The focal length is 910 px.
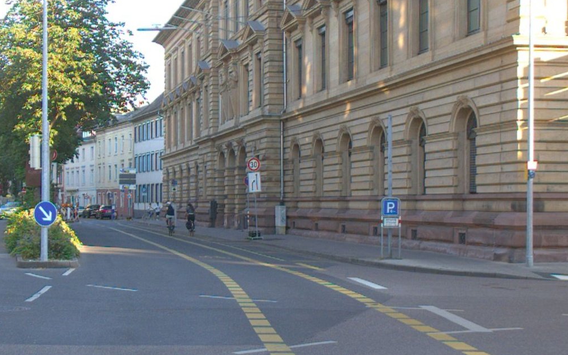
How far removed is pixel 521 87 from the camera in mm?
24886

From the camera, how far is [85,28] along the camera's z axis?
112 feet

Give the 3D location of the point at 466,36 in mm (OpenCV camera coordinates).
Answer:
(5608, -4167, 28947)

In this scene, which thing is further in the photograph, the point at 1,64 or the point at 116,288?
the point at 1,64

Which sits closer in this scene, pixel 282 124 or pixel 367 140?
pixel 367 140

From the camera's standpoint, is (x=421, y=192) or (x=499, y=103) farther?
(x=421, y=192)

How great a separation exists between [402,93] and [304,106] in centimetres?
1155

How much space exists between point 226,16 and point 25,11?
25.8m

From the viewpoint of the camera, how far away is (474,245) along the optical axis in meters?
27.2

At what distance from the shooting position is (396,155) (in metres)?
33.0

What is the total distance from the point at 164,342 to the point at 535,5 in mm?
18544

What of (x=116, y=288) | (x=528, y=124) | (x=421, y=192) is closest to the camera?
(x=116, y=288)

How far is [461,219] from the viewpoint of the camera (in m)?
27.9

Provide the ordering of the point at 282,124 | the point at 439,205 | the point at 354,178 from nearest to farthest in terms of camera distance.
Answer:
the point at 439,205 < the point at 354,178 < the point at 282,124

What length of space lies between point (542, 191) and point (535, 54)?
389cm

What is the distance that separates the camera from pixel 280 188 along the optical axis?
46387mm

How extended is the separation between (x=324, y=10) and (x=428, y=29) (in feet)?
33.8

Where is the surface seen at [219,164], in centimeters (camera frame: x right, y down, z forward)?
(-414, -80, 5869)

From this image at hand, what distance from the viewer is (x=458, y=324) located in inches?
488

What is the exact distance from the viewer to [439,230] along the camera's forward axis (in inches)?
1152

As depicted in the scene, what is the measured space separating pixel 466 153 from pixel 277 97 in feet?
62.2

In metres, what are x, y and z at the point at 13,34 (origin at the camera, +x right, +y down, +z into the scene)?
(-9.95, -5.05, 32.84)

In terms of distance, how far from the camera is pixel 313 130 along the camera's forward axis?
138 feet
